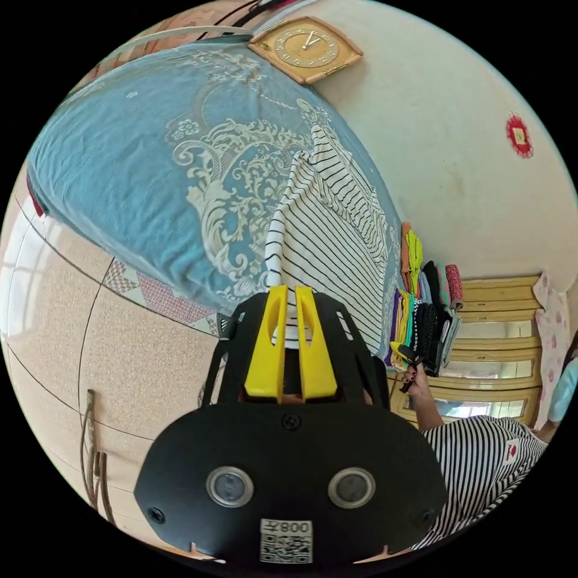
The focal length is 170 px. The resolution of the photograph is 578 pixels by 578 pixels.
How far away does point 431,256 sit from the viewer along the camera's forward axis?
155.6 centimetres

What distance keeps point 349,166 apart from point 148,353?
1.423 meters

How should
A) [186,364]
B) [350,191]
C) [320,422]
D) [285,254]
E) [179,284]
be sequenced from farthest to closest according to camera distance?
[186,364], [350,191], [285,254], [179,284], [320,422]

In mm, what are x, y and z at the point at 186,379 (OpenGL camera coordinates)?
(-608, -500, -803)

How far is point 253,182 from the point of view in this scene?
33.0 centimetres

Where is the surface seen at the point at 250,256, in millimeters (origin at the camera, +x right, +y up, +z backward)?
(-79, 71, -318)

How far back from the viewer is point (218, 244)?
0.898 feet

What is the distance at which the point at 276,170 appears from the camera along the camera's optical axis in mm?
377

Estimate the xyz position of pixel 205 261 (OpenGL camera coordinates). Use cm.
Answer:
(-14.9, 5.6, -26.8)

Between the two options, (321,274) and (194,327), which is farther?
(194,327)

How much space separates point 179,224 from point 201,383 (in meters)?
0.982

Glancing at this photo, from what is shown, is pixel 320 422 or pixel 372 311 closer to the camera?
pixel 320 422

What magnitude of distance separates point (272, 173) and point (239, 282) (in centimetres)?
29.8

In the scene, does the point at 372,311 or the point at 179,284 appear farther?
the point at 372,311

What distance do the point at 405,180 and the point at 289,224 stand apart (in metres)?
1.336

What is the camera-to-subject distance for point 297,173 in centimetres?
42.3

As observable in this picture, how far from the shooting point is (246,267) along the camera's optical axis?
312mm

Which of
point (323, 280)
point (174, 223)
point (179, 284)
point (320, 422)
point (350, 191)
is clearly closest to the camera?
point (320, 422)

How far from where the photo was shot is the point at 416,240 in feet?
4.107

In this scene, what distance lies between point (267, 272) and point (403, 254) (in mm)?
1344

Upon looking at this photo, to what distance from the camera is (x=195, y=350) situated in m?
0.855

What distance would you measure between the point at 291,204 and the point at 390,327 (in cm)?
93.8

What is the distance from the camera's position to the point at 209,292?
34.7 centimetres
